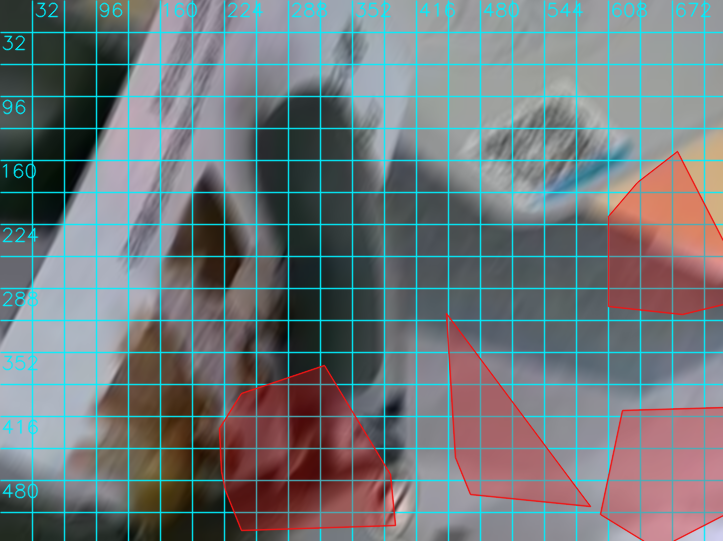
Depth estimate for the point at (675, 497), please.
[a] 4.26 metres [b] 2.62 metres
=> [b] 2.62 metres
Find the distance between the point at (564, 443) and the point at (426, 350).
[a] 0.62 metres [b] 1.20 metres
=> [a] 0.62 metres
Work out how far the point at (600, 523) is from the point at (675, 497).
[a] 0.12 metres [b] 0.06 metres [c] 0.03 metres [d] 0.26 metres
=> [d] 0.26 metres
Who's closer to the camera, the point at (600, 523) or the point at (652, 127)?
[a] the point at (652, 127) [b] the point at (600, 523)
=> [a] the point at (652, 127)
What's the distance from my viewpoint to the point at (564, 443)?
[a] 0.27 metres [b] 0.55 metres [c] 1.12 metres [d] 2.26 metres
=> [d] 2.26 metres
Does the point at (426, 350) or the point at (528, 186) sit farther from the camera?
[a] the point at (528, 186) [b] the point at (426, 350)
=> [b] the point at (426, 350)
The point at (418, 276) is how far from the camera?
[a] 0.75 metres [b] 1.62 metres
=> [b] 1.62 metres
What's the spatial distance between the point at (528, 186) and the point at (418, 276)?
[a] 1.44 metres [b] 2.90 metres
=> [a] 1.44 metres
